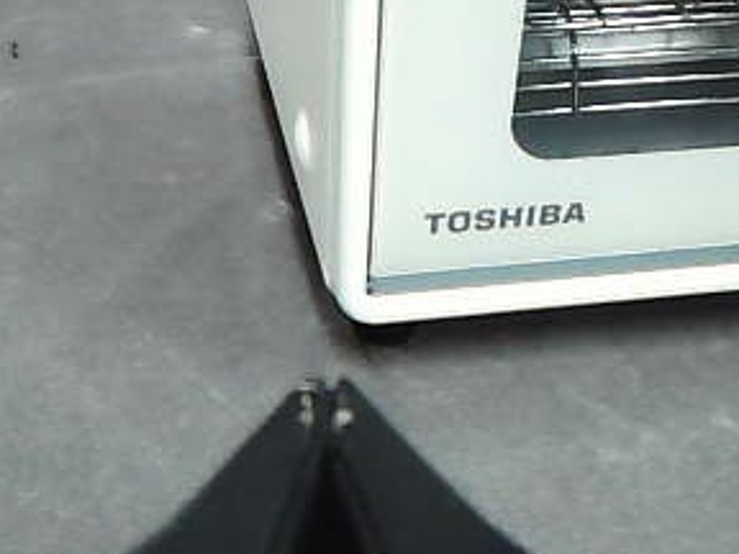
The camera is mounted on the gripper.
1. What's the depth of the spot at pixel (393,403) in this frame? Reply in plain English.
The depth is 31.4 cm.
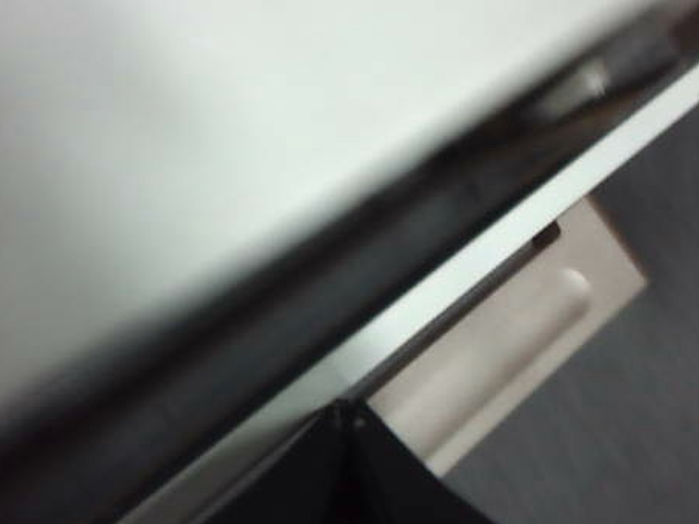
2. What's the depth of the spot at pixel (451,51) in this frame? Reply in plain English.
The depth is 15.3 cm.
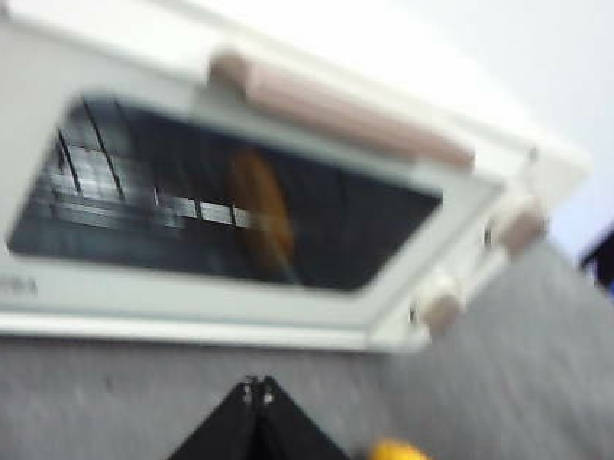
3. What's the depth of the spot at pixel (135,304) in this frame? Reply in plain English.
The depth is 32.7 cm.
